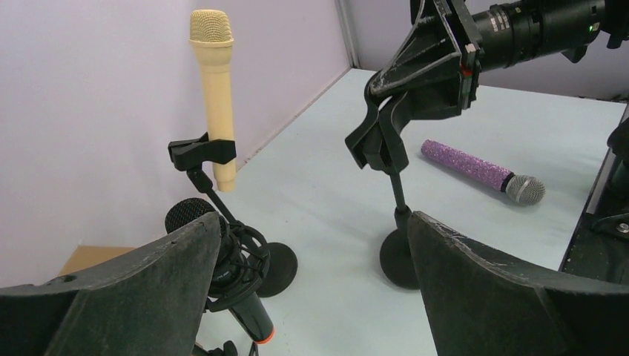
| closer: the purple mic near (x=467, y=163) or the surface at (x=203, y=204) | The surface at (x=203, y=204). |
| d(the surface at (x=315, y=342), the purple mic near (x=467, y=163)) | 43 cm. |
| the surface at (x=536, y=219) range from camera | 53 cm. |
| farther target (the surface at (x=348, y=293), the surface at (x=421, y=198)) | The surface at (x=421, y=198). |
